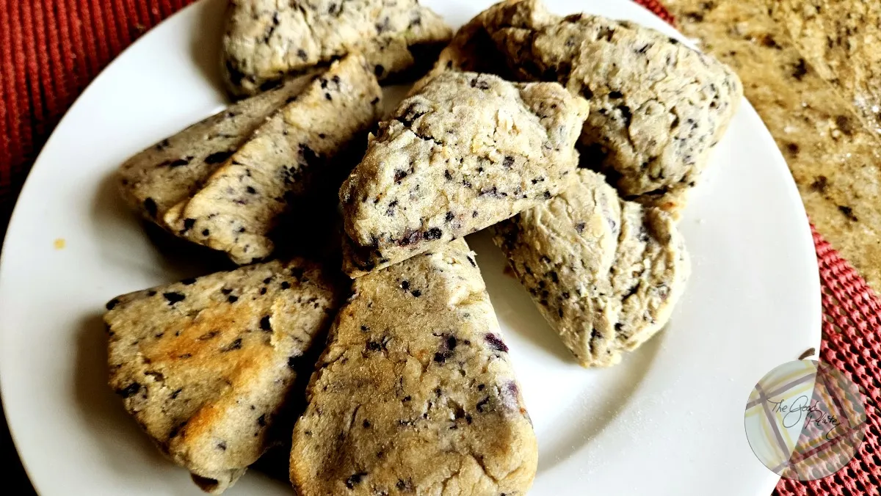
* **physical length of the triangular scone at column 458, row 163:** 0.083 metres
